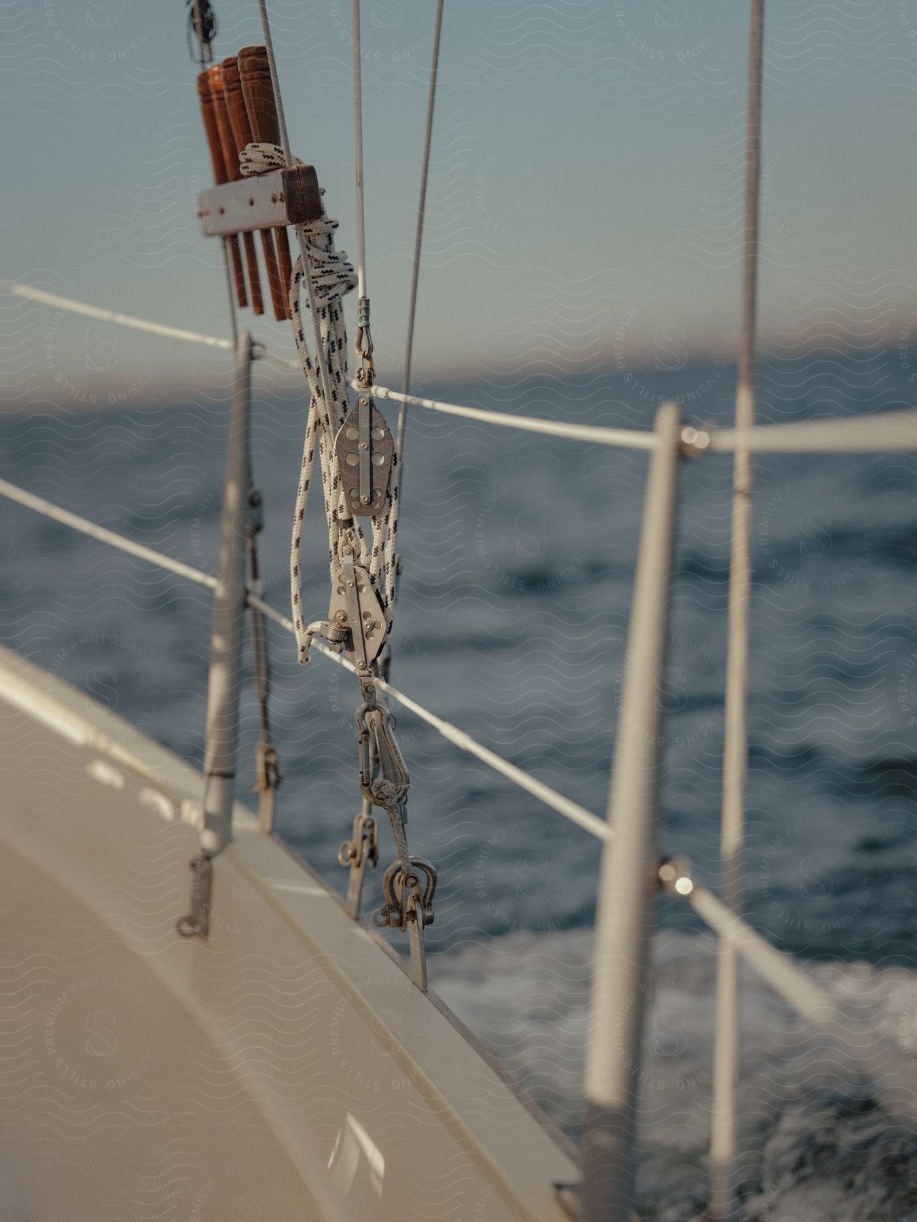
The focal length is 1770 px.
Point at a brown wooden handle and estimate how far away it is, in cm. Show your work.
Pixel: (263, 132)
Edge pixels: (250, 47), (290, 316)
Apparent size = √((290 − 250)² + (316 − 47)²) = 272 px
True size ≈ 28.6 cm
Depth = focal length × true size / apparent size = 1770 × 28.6 / 272 = 186.1 cm
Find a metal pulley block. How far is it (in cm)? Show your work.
Pixel: (357, 612)
Edge pixels: (344, 546), (367, 670)
Apparent size = √((367 − 344)² + (670 − 546)²) = 126 px
True size ≈ 12.7 cm
Depth = focal length × true size / apparent size = 1770 × 12.7 / 126 = 178.4 cm
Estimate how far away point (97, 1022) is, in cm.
204.1
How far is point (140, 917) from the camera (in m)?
2.156
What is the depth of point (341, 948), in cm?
194.9
